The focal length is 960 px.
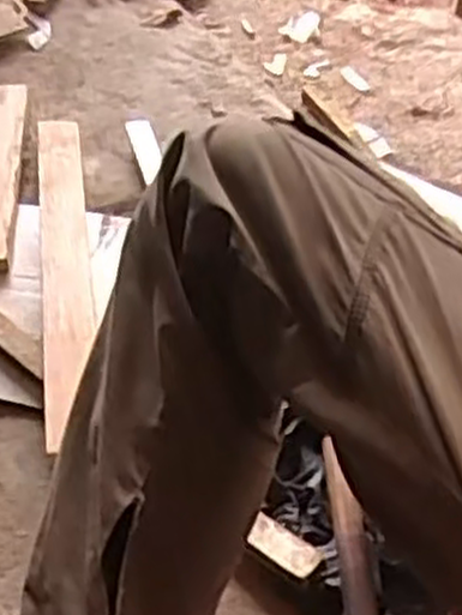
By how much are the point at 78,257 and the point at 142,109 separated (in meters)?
0.31

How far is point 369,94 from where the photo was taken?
1.35 metres

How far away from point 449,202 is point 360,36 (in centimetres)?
39.6

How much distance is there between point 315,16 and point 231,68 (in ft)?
0.72

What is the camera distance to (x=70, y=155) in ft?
3.76

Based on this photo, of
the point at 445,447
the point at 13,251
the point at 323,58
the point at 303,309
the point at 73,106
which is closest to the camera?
the point at 445,447

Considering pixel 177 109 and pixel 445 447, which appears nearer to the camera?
pixel 445 447

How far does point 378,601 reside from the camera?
0.77 metres

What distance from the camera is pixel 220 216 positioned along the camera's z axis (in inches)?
21.78

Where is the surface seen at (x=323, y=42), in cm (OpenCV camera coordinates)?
(13.9, -40.1, 144.2)

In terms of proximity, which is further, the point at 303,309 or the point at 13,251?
the point at 13,251

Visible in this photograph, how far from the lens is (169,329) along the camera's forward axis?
1.889 ft

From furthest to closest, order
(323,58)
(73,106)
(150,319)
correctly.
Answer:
1. (323,58)
2. (73,106)
3. (150,319)

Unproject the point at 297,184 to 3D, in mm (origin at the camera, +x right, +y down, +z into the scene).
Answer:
(39, -73, 562)

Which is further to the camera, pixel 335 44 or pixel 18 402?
pixel 335 44

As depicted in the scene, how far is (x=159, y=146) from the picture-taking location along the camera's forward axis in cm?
119.1

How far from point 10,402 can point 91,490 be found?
346mm

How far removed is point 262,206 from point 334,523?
1.159 ft

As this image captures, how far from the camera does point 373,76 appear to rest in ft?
4.56

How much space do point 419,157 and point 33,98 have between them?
0.51m

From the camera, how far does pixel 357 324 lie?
0.51m

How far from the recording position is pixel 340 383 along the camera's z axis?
19.98 inches

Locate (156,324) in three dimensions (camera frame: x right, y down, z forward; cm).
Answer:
(-4.6, 1.0, 58.3)
